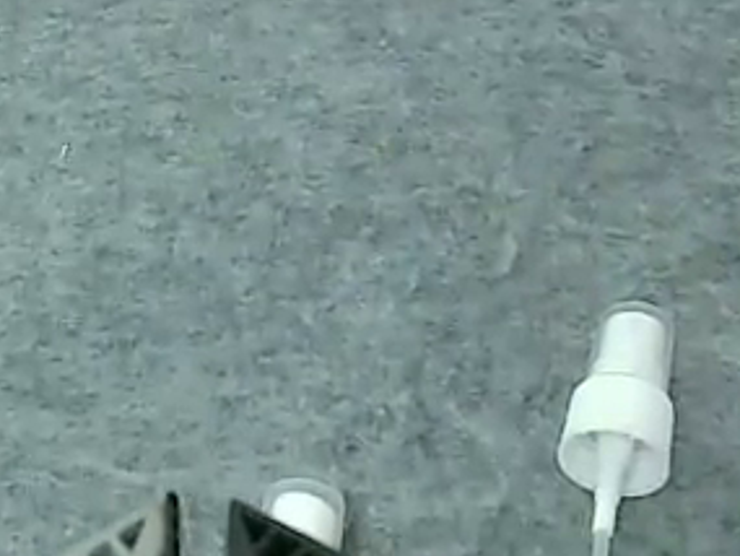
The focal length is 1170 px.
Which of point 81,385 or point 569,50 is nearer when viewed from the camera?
point 81,385

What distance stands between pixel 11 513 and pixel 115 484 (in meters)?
0.027

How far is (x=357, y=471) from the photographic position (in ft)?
0.980

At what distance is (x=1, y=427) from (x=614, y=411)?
0.519ft

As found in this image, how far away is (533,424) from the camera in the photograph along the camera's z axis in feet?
1.022

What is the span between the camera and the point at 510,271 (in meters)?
0.353

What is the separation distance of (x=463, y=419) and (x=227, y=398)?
2.53 inches

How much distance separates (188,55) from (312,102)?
0.051 m

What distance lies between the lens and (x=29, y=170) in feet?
1.227

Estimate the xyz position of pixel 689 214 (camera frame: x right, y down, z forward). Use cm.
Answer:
(9.9, -2.0, 37.3)

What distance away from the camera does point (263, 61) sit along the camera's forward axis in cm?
41.7

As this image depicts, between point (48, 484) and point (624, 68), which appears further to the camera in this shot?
point (624, 68)

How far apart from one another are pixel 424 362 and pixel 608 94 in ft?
0.454

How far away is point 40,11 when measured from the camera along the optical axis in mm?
429

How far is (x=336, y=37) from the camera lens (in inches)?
16.83

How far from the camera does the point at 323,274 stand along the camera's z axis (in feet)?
1.148

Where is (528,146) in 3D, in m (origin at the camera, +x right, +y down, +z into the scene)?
(0.052, -0.043, 0.392)

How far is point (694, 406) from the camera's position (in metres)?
0.317

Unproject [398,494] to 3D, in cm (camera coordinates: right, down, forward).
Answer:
(0.7, 5.5, 29.4)

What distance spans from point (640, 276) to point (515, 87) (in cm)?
9.4

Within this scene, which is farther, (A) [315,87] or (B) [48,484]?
(A) [315,87]
